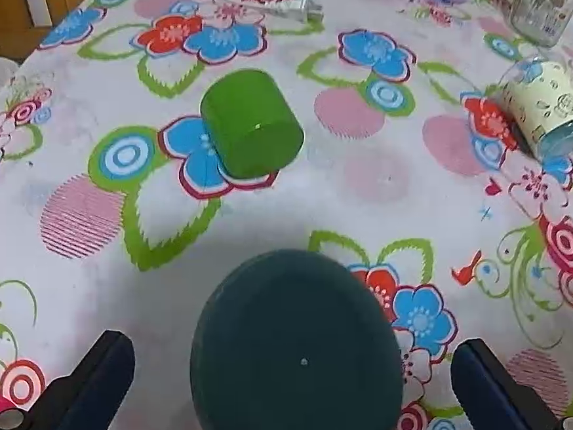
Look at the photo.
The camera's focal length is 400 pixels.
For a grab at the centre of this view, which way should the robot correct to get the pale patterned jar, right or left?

Right.

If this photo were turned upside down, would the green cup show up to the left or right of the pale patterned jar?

Right.

